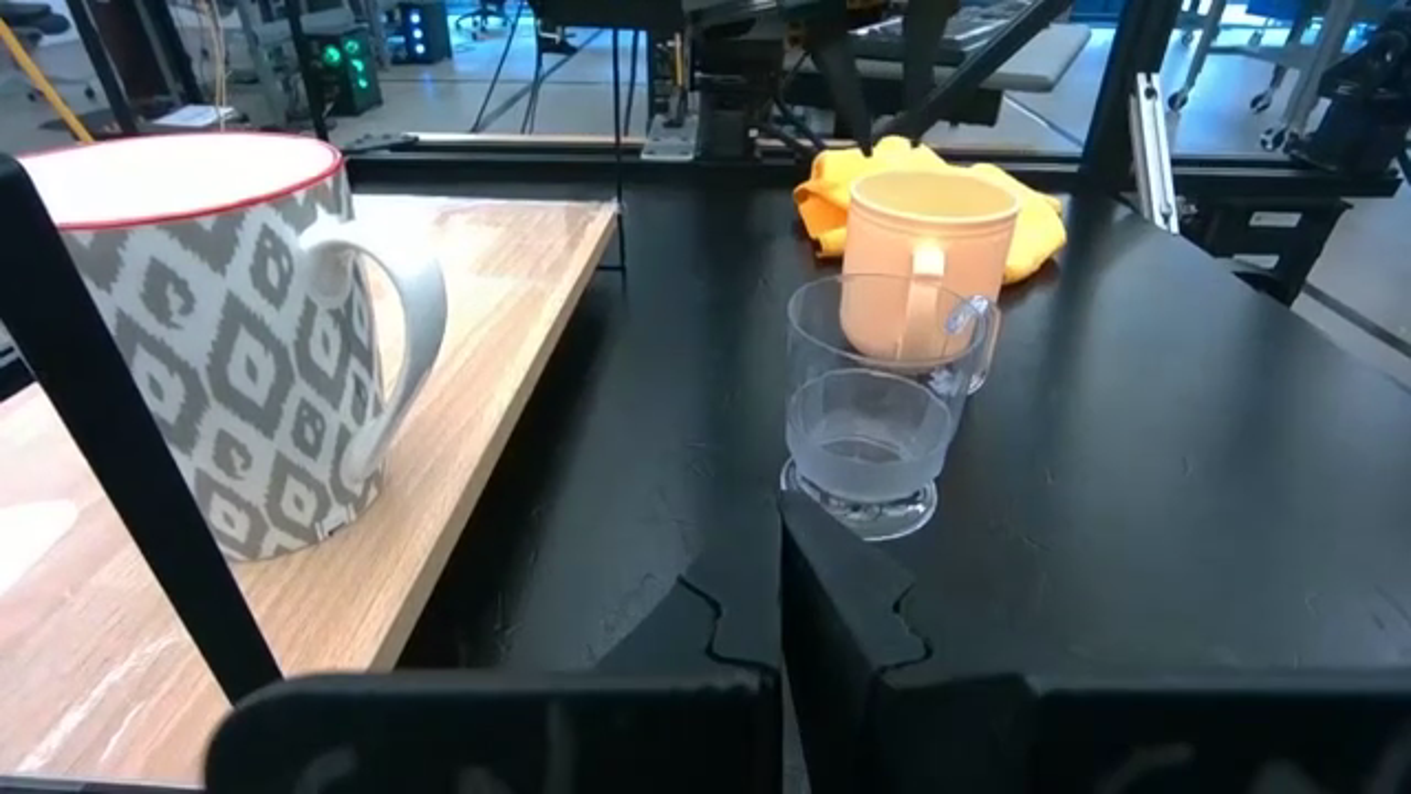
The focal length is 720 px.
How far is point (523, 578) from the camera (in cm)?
26.2
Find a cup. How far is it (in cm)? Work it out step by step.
Pixel: (874, 406)
Opposite edges: (787, 370), (956, 427)
Apparent size = sqrt((956 - 787)^2 + (427 - 370)^2) = 178 px
True size: about 6.9 cm
Distance = focal length * true size / apparent size = 720 * 6.9 / 178 = 27.9 cm
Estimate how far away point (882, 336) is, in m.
0.29
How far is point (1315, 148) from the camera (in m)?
0.71
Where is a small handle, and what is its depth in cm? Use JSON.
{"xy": [336, 239], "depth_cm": 17.3}
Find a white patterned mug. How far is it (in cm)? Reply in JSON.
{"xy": [217, 241], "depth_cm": 15.6}
